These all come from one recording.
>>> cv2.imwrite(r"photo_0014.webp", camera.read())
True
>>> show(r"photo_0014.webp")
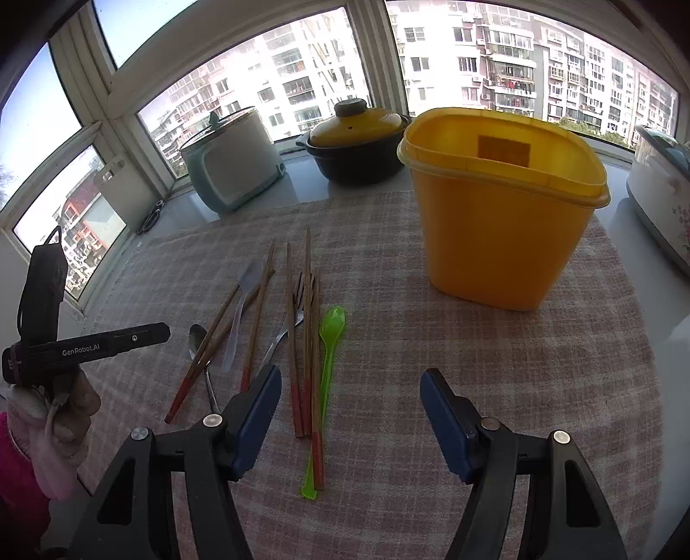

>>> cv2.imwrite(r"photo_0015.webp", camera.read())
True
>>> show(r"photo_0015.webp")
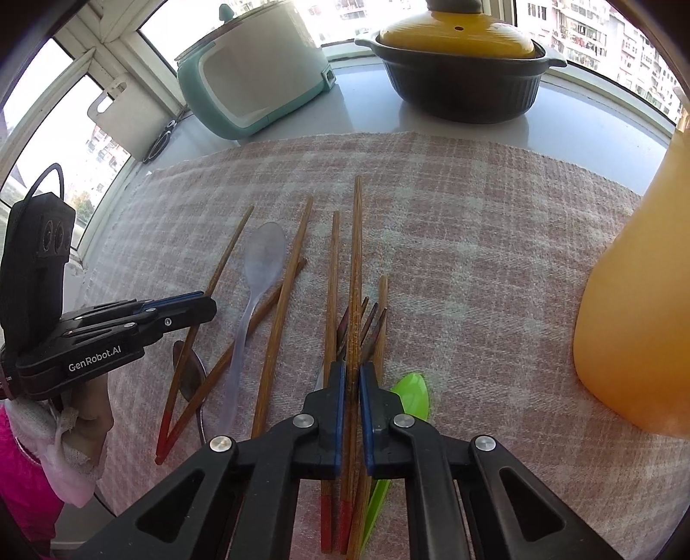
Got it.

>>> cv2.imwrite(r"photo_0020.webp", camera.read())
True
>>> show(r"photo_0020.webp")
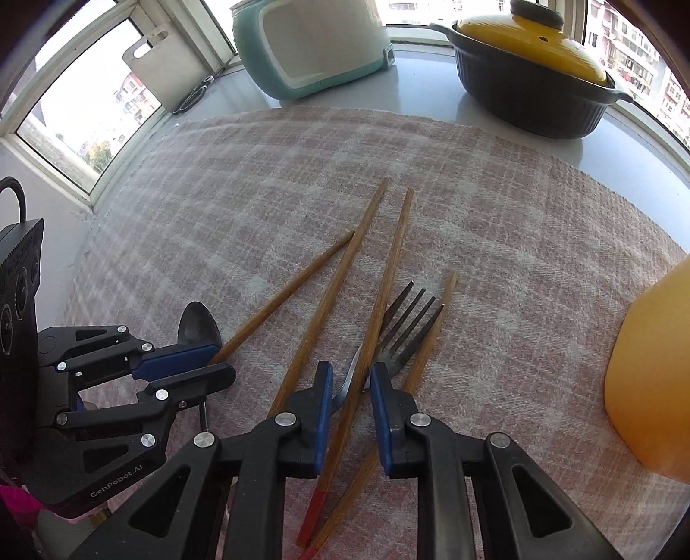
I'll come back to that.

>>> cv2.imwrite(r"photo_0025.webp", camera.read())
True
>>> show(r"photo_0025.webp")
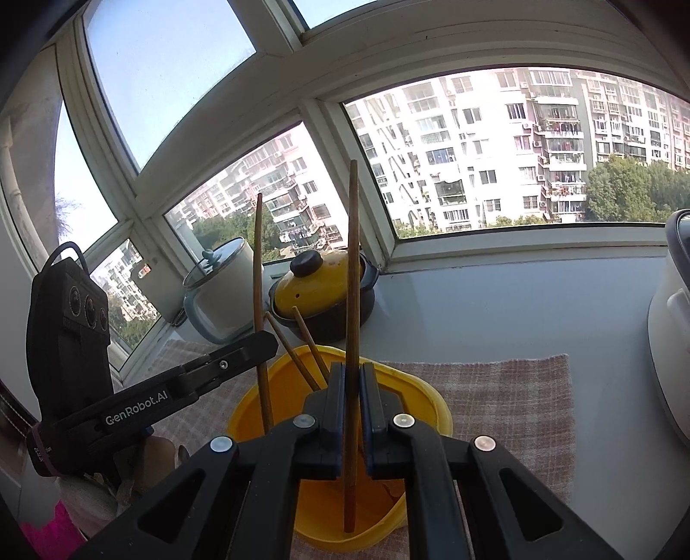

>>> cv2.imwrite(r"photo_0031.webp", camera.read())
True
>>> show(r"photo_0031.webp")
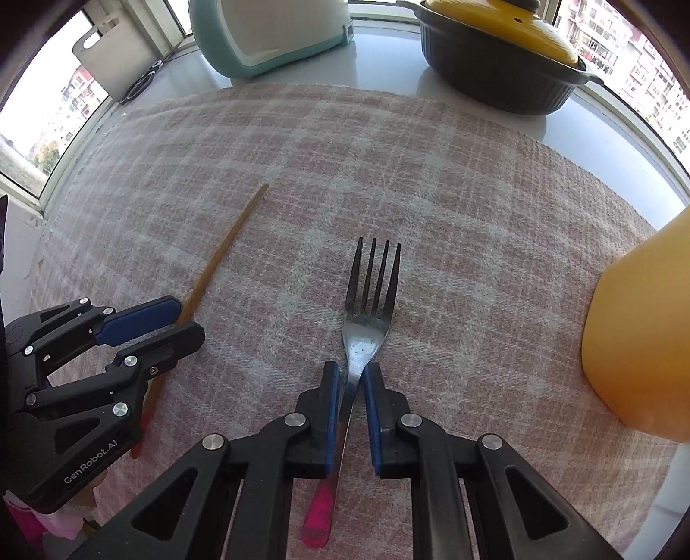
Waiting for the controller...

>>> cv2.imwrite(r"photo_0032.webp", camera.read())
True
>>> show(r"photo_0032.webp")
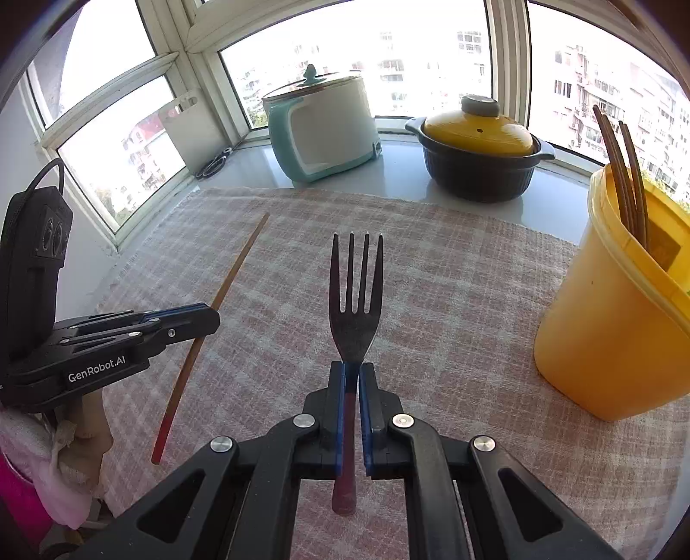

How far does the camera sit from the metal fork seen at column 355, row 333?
About 12.7 centimeters
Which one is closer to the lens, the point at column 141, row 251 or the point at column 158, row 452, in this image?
The point at column 158, row 452
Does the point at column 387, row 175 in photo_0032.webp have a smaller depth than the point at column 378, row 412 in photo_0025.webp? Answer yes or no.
No
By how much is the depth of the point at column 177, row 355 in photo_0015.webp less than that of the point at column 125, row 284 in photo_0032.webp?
18.3 centimeters
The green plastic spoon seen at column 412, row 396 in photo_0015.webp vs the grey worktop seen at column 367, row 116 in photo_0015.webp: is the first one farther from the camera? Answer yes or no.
No
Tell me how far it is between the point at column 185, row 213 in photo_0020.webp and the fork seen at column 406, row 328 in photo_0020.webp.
About 22.9 centimeters
